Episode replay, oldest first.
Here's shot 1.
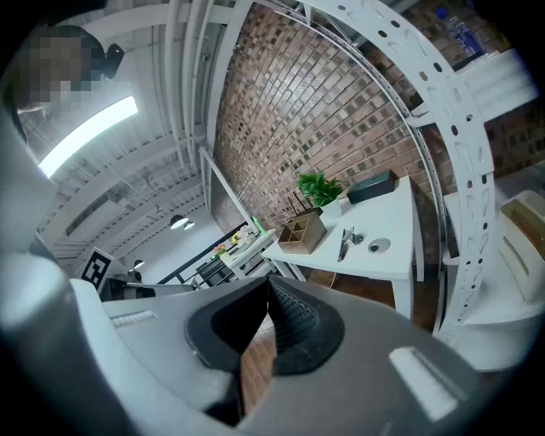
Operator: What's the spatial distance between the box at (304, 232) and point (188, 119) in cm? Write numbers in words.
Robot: One hundred ninety-eight centimetres.
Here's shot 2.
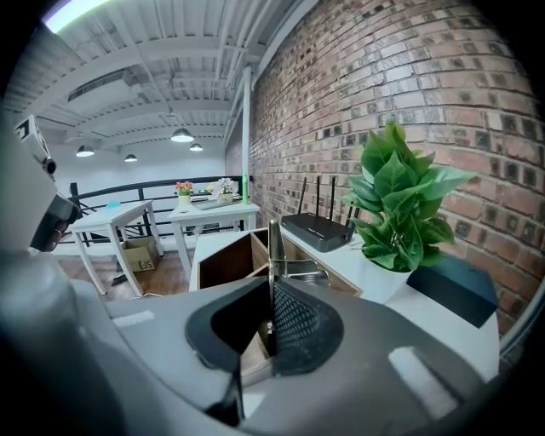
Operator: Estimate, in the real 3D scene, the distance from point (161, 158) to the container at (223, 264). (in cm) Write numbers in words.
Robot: Five hundred seventeen centimetres.
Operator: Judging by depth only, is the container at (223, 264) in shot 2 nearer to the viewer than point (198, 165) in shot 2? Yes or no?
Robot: Yes.
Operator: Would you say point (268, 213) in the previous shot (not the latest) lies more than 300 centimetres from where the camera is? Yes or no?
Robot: No.
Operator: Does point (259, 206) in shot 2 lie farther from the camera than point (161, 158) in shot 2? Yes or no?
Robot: No.
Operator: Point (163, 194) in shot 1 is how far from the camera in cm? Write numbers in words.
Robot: Two hundred eighty centimetres.
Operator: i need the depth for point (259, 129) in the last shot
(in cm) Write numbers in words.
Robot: One hundred thirty-two centimetres.
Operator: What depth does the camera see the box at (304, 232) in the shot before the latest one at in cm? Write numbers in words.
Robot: Fifty centimetres.
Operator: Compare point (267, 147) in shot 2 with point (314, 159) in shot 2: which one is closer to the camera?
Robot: Point (314, 159) in shot 2.
